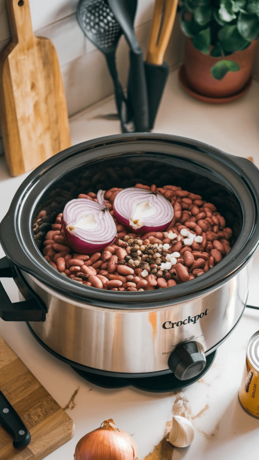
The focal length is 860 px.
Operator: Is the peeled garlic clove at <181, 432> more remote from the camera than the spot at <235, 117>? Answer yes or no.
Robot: No
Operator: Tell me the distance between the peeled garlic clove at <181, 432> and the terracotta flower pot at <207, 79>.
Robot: 65.5 centimeters
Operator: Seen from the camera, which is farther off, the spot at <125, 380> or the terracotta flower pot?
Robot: The terracotta flower pot
